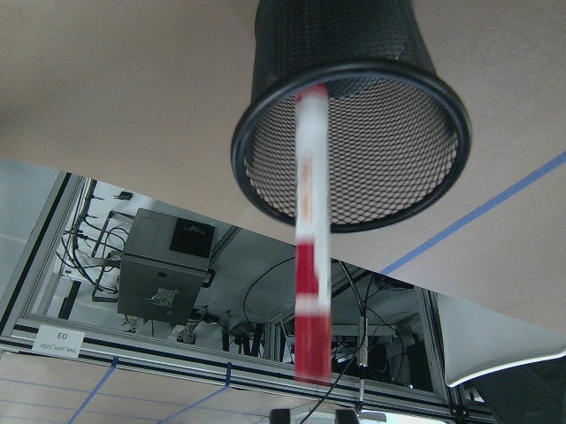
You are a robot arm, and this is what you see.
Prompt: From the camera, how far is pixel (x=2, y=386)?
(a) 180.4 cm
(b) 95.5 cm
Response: b

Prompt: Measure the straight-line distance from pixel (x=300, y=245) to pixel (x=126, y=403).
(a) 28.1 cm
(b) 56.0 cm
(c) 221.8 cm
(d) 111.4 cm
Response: d

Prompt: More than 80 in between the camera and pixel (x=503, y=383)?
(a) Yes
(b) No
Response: b

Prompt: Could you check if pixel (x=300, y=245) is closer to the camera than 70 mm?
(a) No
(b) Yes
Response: a

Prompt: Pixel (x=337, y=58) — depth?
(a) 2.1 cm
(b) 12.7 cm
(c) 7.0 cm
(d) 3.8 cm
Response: b

